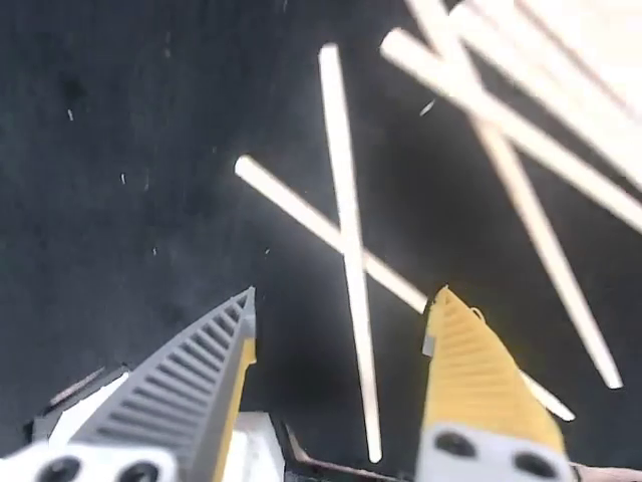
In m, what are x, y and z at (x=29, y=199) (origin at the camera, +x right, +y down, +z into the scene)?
(-0.092, -0.012, 0.150)

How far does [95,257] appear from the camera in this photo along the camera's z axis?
162 mm

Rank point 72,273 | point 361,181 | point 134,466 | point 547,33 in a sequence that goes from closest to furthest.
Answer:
point 134,466, point 547,33, point 361,181, point 72,273

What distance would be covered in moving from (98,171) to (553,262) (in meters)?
0.155

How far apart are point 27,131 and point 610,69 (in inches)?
6.53

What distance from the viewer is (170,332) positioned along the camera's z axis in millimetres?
181

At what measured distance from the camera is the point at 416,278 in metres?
0.165

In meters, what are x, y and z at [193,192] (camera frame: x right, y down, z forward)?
(-0.037, -0.014, 0.146)

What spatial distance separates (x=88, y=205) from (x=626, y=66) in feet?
0.536

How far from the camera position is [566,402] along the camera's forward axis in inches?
7.94

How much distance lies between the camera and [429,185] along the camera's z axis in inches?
5.68

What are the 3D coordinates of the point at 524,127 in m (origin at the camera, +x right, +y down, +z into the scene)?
(0.063, -0.031, 0.133)

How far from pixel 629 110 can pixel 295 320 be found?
0.127m

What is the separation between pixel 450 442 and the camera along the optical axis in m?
0.076

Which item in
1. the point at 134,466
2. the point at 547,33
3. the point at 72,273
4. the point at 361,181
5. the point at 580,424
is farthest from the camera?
the point at 580,424

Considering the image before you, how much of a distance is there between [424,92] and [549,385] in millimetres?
142

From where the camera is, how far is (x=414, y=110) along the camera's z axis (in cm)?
13.1

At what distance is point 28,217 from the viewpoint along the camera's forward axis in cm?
15.4

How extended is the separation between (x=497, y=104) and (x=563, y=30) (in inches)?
0.92

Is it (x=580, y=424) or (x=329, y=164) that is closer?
(x=329, y=164)

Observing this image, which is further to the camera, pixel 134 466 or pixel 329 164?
pixel 329 164

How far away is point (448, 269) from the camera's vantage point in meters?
0.162

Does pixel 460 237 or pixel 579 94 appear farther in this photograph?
pixel 460 237
